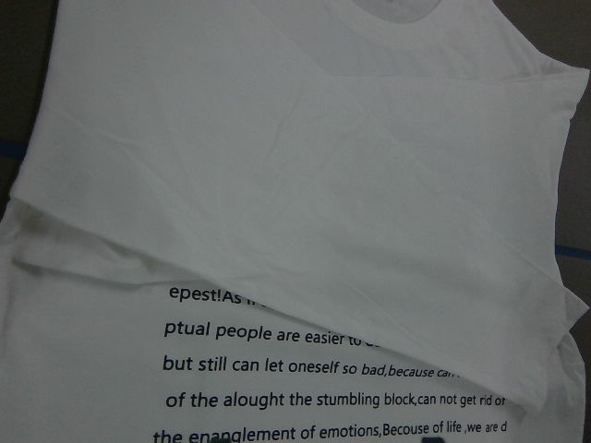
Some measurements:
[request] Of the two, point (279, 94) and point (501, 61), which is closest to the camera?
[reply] Depth-wise, of point (279, 94) and point (501, 61), the nearer is point (279, 94).
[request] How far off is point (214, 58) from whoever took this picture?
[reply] Point (214, 58) lies at roughly 312 millimeters from the camera.
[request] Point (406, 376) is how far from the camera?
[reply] From the look of it, point (406, 376) is 347 millimeters from the camera.
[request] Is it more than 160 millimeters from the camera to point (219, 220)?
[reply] yes
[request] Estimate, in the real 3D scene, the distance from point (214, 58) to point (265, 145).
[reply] The segment joining point (214, 58) and point (265, 145) has a length of 72 millimeters.
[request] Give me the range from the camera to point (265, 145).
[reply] Seen from the camera, point (265, 145) lies at a depth of 319 millimeters.
